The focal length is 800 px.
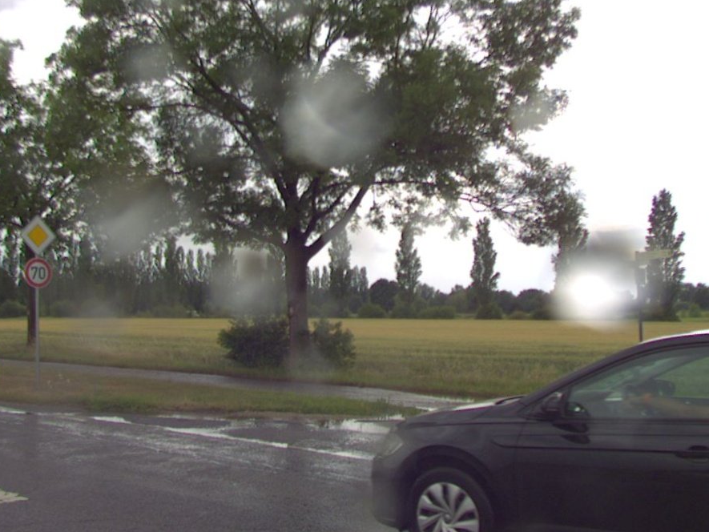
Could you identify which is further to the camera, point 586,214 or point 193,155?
point 193,155

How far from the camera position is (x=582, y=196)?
64.2ft

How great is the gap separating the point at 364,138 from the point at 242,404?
20.6 ft

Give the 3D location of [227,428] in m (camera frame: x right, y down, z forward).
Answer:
(-1.79, 2.23, 11.11)

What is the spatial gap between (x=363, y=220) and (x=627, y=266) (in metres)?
12.6

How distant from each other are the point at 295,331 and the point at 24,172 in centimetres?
1393

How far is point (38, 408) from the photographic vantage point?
13.4 meters

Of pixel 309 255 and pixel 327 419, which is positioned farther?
pixel 309 255

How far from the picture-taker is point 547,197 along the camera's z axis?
734 inches

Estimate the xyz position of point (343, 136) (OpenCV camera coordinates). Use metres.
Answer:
(-0.25, -2.71, 17.38)

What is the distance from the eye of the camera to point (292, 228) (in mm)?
20337

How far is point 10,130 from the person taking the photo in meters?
33.6

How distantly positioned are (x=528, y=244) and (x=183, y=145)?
365 inches

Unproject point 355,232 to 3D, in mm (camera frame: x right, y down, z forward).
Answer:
(23, -1115, 28232)

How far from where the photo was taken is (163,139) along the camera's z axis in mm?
21254

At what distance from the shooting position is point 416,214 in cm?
2648

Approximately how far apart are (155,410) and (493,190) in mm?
10956

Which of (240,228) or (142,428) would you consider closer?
(142,428)

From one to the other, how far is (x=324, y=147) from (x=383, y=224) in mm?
8029

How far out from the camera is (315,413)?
1276 cm

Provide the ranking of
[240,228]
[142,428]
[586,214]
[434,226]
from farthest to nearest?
[434,226] > [240,228] > [586,214] > [142,428]

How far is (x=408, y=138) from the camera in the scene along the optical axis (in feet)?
53.7

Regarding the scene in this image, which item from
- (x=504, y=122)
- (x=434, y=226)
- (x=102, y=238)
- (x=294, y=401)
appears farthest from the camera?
(x=102, y=238)
